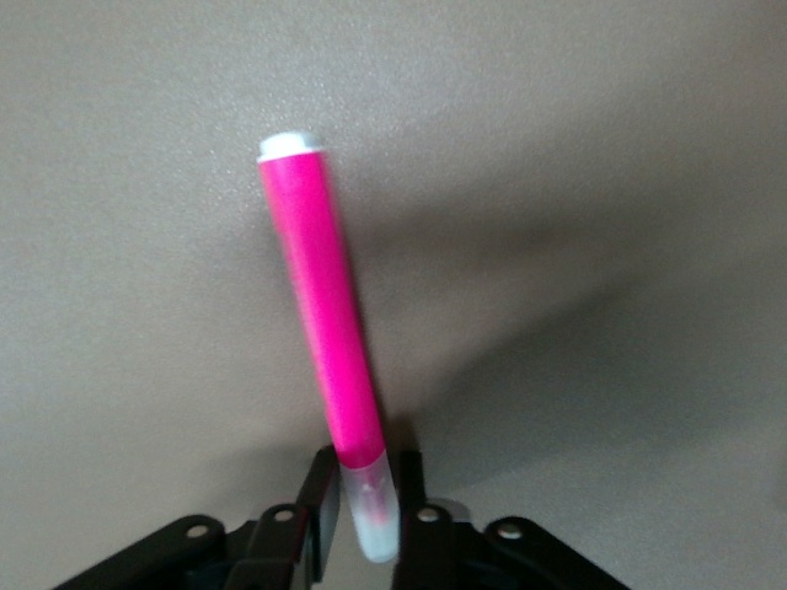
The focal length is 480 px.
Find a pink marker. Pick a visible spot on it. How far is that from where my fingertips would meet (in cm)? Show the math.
Where the fingertips would meet: pixel (367, 480), depth ~ 16.4 cm
Pink marker: pixel (293, 171), depth ~ 12.3 cm
Forward = object depth - fingertip depth = 12.3 - 16.4 = -4.1 cm
Right of the fingertips ~ -1.6 cm
Down from the fingertips ~ -9.5 cm
Straight-line distance = sqrt(forward**2 + right**2 + down**2) = sqrt((-4.1)**2 + (-1.6)**2 + (-9.5)**2) = 10.5 cm
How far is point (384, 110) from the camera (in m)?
0.124
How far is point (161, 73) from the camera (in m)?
0.122
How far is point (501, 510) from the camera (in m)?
0.156
